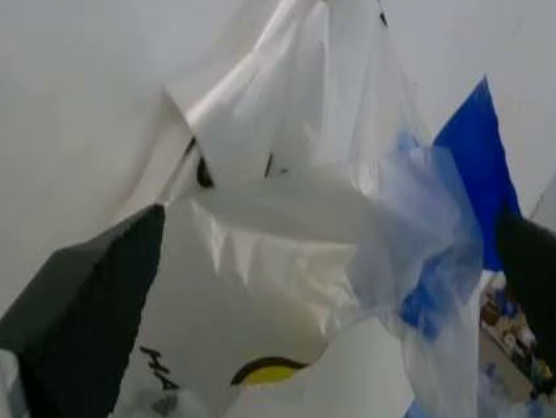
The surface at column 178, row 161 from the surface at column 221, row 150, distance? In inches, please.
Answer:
1.3 in
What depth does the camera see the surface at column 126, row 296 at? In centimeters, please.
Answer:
10.1 cm
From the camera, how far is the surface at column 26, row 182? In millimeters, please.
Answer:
320 mm
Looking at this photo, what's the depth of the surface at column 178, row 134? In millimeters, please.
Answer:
320 mm
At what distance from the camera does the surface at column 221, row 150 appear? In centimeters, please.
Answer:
32.8 cm
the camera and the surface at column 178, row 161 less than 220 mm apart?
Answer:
no
